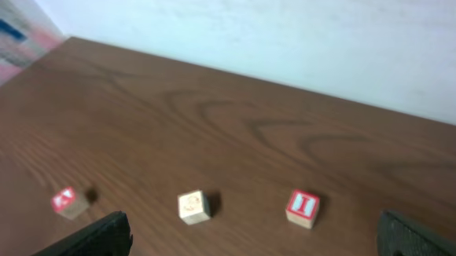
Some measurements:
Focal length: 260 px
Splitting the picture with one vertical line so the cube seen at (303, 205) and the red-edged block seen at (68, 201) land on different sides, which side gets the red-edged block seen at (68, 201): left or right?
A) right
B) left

B)

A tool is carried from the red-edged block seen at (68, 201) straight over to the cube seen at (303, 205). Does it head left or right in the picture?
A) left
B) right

B)

